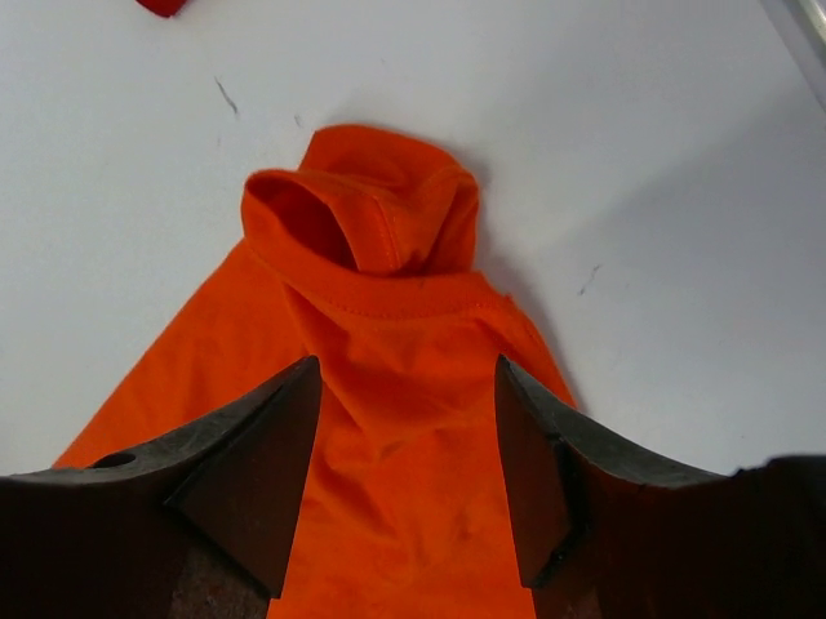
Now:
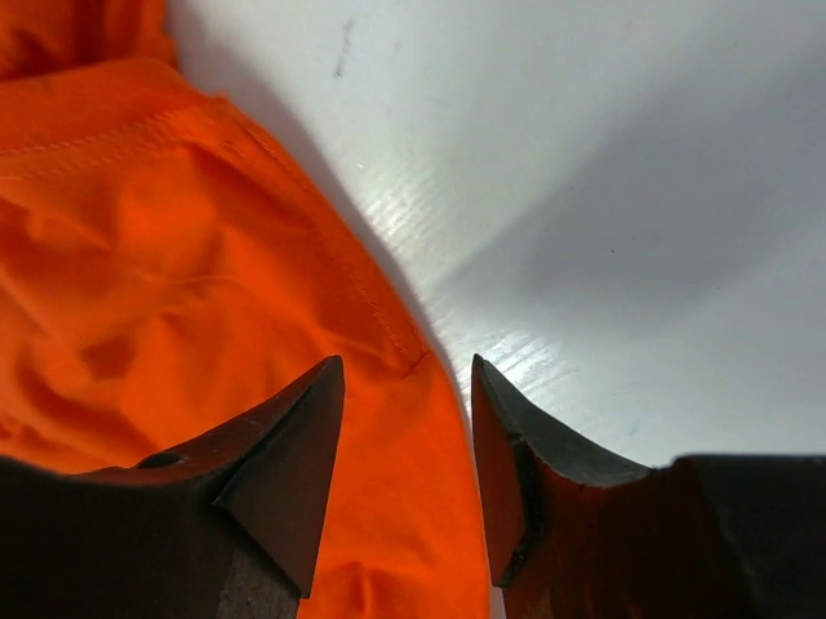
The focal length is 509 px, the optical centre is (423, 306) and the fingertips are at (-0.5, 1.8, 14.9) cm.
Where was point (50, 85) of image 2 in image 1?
[424, 283]
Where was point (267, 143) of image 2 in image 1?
[528, 326]
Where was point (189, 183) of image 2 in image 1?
[473, 345]
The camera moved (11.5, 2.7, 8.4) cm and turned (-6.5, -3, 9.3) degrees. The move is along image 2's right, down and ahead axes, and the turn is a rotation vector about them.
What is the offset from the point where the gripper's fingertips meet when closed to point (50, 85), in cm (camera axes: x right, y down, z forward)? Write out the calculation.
In image 1: (424, 283)
Lens distortion: small
Without the rotation = (424, 283) rotated by (6.5, 3, -9.3) degrees = (442, 223)
Parallax in x = 442 - 50 = 392 px
Pixels from centre = 442 - 423 = 19 px
Depth = (focal length × move right - pixels from centre × move ahead) / parallax = (509 × 11.5 - 19 × 8.4) / 392 = (5853.5 - 159.6) / 392 = 5693.9 / 392 = 14.5 cm
Right of the camera ≈ -10.8 cm
Down from the camera ≈ -6.4 cm
Offset = (right, down, depth) - fingertips = (-10.8, -6.4, 14.5) - (-0.5, 1.8, 14.9) = (-10.3, -8.2, -0.4) cm
Between the fingers? no
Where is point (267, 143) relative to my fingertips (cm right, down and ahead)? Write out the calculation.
In image 1: (528, 326)
Lens distortion: small
Without the rotation = (528, 326) rotated by (6.5, 3, -9.3) degrees = (554, 249)
Parallax in x = 554 - 267 = 287 px
Pixels from centre = 554 - 423 = 131 px
Depth = (focal length × move right - pixels from centre × move ahead) / parallax = (509 × 11.5 - 131 × 8.4) / 287 = (5853.5 - 1100.4) / 287 = 4753.1 / 287 = 16.6 cm
Right of the camera = (x - centre x) × depth / focal length = (267 - 423) × 16.6 / 509 = -5.1 cm
Down from the camera = (y - centre y) × depth / focal length = (143 - 306) × 16.6 / 509 = -5.3 cm
Offset = (right, down, depth) - fingertips = (-5.1, -5.3, 16.6) - (-0.5, 1.8, 14.9) = (-4.6, -7.1, 1.7) cm
Between the fingers? no
